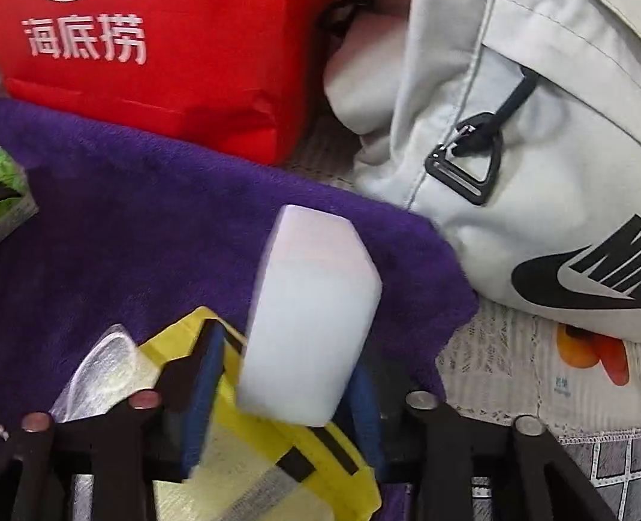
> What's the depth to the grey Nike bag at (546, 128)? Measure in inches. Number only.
4.9
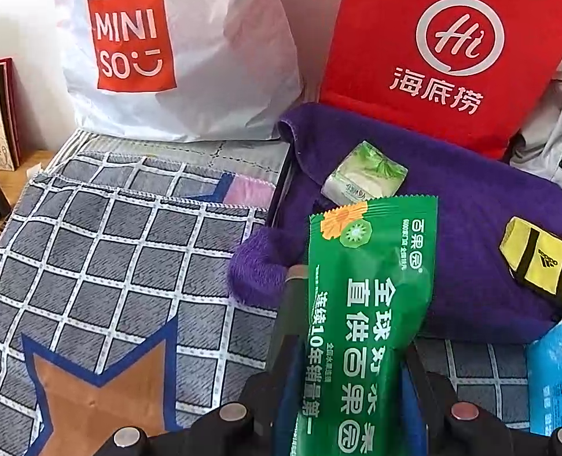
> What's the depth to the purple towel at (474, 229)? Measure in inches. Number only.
12.5
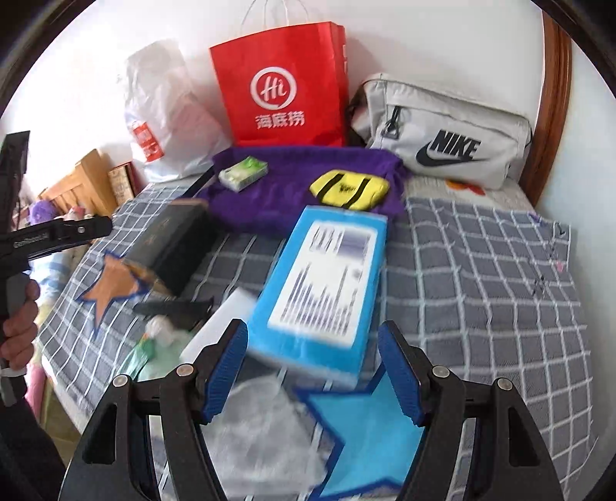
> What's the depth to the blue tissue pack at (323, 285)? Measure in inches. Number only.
7.4
